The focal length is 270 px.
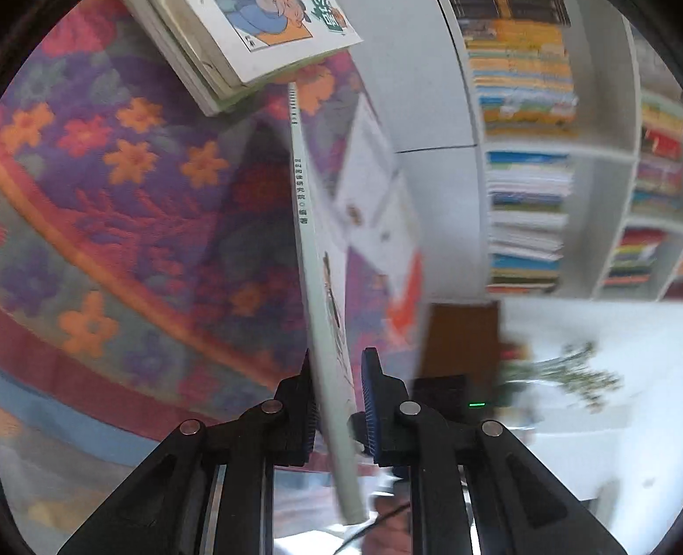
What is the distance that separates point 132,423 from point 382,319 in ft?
1.307

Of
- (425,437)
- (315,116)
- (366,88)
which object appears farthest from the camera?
(366,88)

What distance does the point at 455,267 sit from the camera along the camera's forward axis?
764mm

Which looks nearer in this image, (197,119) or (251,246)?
(197,119)

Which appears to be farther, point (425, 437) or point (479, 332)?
point (479, 332)

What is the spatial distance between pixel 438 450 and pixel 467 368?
771mm

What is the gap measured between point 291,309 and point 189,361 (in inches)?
4.22

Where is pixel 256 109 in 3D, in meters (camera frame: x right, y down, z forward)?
(-0.066, -0.133, 0.178)

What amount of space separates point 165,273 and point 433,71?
0.520 m

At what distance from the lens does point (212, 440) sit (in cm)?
6.4

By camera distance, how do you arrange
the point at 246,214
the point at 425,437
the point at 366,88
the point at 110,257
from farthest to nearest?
the point at 366,88
the point at 246,214
the point at 110,257
the point at 425,437

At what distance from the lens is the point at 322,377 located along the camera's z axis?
8.4 cm

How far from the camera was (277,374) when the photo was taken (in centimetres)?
21.8

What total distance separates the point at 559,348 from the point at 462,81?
40.94 inches

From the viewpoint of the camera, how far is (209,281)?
15.6 centimetres

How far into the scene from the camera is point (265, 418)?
0.073 m

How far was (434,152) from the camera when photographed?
20.34 inches

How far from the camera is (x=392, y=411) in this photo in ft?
0.262

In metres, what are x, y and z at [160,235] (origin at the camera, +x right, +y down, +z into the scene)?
(-0.098, -0.024, 0.123)

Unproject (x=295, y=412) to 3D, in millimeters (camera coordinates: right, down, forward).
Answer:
(-15, 44, 81)

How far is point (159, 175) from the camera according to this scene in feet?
0.385

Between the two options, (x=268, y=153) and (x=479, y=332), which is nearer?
(x=268, y=153)

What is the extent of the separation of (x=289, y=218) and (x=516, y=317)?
89.8 cm
